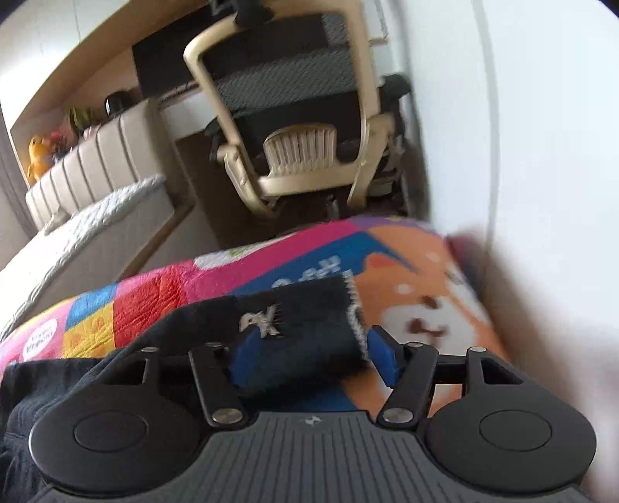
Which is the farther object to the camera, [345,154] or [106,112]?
[106,112]

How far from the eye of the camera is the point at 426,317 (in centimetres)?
19.5

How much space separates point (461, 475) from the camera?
0.119 feet

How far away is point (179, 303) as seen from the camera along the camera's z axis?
250mm

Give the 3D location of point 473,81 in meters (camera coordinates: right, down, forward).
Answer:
(0.192, -0.217, 0.254)

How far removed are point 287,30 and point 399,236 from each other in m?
0.553

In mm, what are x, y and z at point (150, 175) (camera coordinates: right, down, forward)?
(-674, -367, 1038)

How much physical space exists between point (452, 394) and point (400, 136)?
25.97 inches

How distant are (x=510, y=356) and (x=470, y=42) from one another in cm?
36.3

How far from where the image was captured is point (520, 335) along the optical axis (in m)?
0.244

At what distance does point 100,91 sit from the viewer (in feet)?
4.189

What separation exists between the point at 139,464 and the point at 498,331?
15.24 inches

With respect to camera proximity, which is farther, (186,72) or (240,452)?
(186,72)

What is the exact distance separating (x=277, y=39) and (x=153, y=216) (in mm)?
758

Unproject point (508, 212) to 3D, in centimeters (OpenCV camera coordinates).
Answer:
(21.3, -5.5, 25.8)

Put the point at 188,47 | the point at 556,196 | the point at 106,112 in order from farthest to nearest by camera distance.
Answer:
the point at 106,112
the point at 188,47
the point at 556,196

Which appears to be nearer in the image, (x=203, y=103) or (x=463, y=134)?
(x=463, y=134)

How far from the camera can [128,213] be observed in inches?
32.81

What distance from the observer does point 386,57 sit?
758 millimetres

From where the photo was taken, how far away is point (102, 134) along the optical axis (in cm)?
95.4

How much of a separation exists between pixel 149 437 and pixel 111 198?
131.2 cm

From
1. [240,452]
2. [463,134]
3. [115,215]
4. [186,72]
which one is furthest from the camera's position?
[186,72]

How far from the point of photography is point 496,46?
172 mm
